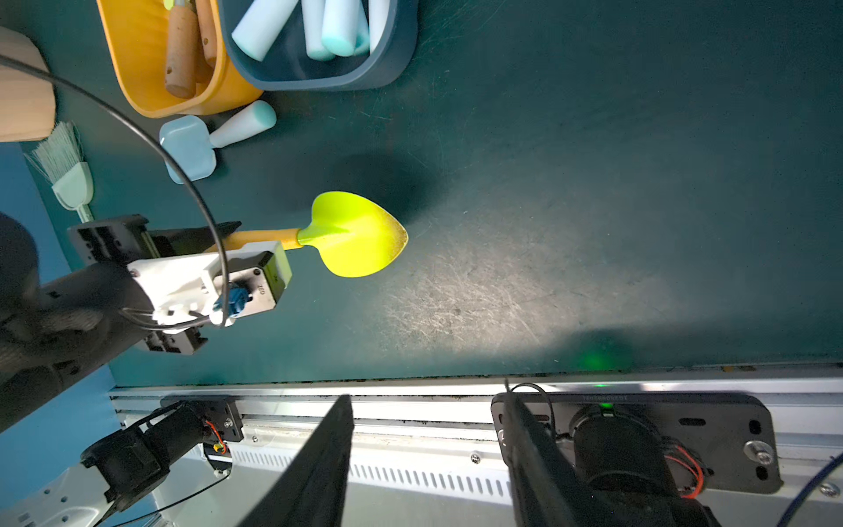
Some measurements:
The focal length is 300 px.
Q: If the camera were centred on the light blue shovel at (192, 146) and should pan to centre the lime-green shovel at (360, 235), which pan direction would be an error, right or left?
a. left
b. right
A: a
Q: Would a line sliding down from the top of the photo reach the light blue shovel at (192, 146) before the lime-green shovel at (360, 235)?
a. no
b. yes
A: b
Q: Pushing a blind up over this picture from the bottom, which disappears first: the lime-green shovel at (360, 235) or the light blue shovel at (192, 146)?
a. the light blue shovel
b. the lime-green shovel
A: b
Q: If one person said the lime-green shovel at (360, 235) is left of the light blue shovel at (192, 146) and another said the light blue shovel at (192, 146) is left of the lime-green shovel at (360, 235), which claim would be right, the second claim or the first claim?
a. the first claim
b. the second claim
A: b
